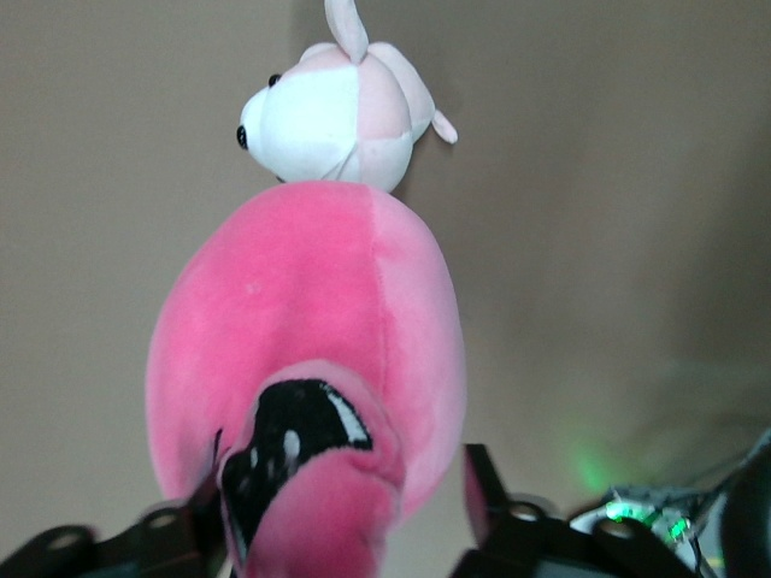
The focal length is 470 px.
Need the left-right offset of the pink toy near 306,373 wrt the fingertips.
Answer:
left 1.2 cm
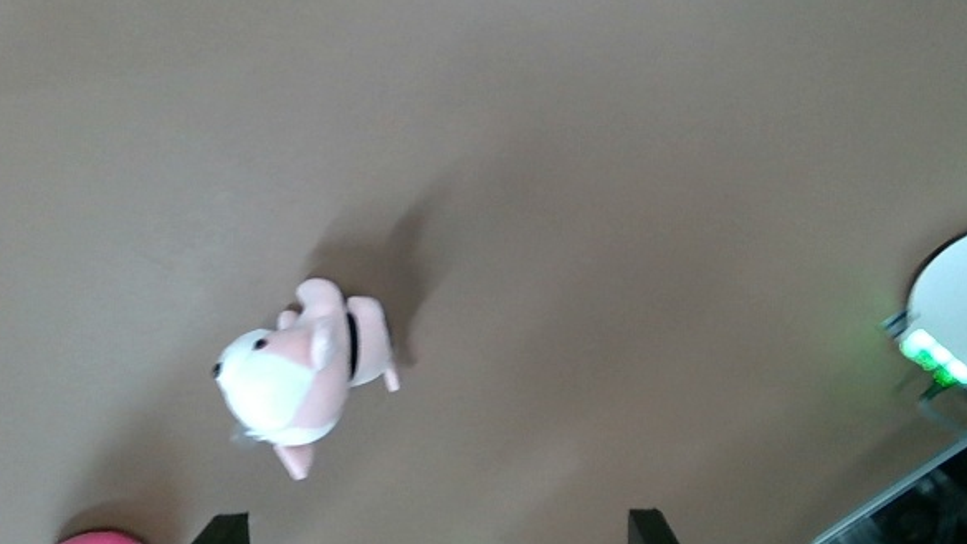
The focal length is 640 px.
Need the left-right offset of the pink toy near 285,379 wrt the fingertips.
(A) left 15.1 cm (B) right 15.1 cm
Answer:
A
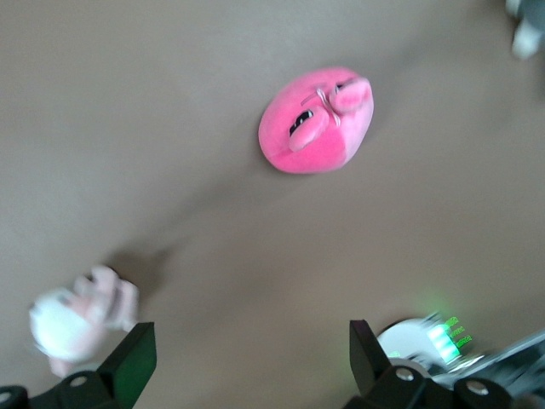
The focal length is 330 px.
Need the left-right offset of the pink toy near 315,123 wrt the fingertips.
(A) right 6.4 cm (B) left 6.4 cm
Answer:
A
